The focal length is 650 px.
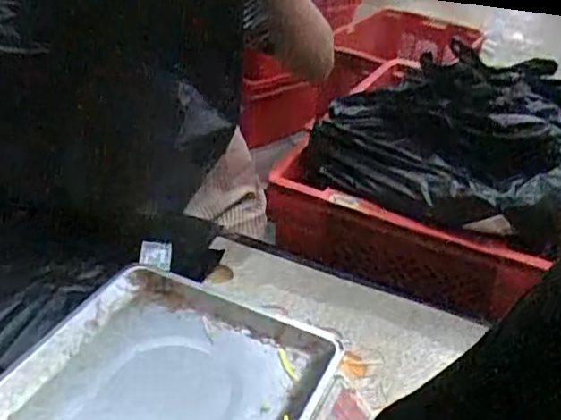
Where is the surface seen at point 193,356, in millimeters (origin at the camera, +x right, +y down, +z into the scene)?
(-80, 136, 608)

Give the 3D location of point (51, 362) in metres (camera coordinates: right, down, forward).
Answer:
(-0.201, 0.134, 0.578)

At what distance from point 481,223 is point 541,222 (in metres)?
0.072

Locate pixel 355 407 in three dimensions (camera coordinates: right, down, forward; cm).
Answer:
(7.1, 18.5, 61.0)

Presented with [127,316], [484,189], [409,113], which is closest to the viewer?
[127,316]

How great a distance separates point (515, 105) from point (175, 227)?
49.7 centimetres

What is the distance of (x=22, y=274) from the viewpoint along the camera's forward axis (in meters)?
0.785

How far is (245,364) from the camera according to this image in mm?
601

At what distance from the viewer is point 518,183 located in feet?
2.601

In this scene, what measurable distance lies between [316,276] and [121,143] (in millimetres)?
314

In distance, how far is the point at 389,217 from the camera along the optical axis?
32.80 inches

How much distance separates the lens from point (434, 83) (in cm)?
94.2

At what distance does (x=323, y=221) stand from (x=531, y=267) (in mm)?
273

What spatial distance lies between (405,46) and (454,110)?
124.2cm

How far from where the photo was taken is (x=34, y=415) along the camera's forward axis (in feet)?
1.748

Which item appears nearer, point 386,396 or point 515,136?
point 386,396

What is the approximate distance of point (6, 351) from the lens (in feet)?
2.305

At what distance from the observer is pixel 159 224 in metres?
0.919

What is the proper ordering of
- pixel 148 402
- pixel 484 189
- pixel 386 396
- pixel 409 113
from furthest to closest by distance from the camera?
pixel 409 113 → pixel 484 189 → pixel 386 396 → pixel 148 402

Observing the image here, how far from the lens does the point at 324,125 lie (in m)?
0.918

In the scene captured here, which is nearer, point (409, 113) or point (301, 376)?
point (301, 376)

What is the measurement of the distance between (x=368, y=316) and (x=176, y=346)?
0.899 feet

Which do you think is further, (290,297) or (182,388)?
(290,297)
